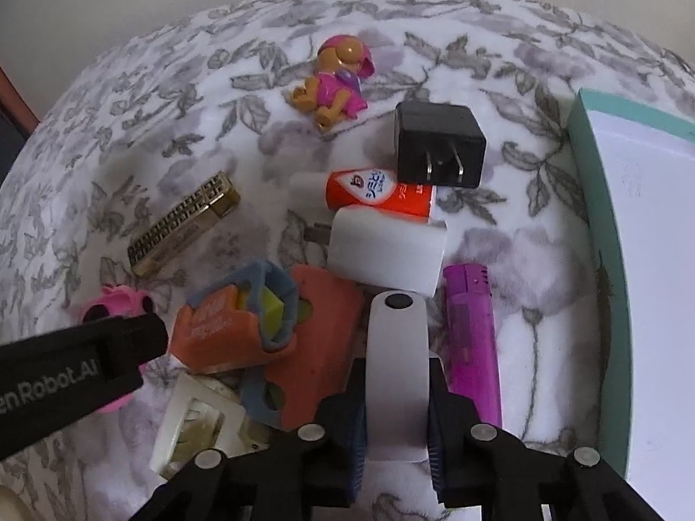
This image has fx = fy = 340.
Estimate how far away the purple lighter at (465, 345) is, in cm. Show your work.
Physical size: about 2.1 cm
Edges: (446, 347), (495, 344)
Size in pixels = sqrt((495 - 446)^2 + (347 - 344)^2) = 49 px
Distance from the camera = focal length * physical size / size in pixels = 340 * 2.1 / 49 = 14.6 cm
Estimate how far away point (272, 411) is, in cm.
12.1
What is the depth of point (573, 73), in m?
0.203
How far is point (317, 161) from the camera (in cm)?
18.6
